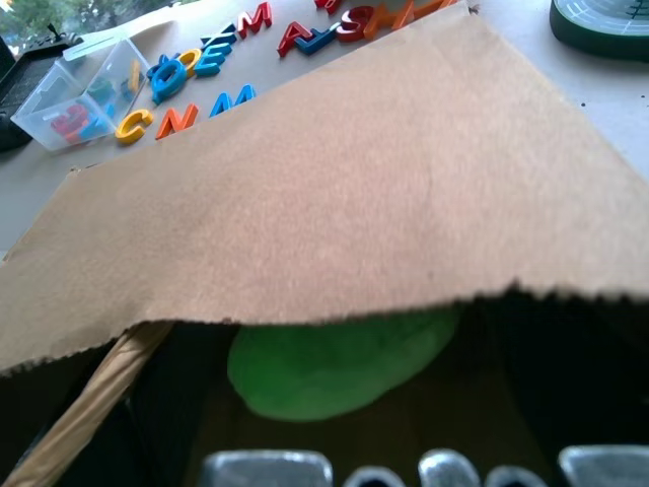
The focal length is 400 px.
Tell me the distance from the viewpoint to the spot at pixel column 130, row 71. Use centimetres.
39 cm

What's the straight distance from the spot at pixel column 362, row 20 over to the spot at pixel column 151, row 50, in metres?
0.26 m

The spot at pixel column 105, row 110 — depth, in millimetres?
362 mm

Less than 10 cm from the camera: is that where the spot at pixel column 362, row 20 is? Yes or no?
no

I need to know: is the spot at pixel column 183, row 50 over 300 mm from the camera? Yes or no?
yes

